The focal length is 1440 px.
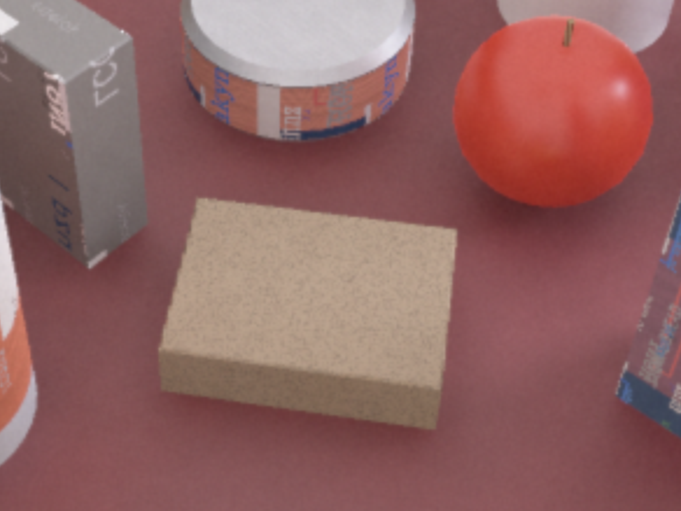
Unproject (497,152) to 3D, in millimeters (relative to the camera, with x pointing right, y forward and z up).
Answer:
(51, 474, 33)

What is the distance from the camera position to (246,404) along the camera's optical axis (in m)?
0.448

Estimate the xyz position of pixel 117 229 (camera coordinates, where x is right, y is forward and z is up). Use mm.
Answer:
(-75, 479, 8)

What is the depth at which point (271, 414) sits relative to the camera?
1.464 feet

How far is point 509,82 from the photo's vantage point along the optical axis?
46.8cm

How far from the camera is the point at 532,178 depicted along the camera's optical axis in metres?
0.474

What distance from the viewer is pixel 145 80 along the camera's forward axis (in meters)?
0.539

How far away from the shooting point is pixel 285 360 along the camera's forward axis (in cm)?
43.2

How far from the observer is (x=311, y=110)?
19.86 inches

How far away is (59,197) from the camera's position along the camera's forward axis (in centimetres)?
46.1

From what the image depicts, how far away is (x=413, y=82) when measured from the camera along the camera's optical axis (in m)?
0.544

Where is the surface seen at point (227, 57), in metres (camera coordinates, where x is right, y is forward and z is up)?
(-0.039, 0.499, 0.069)
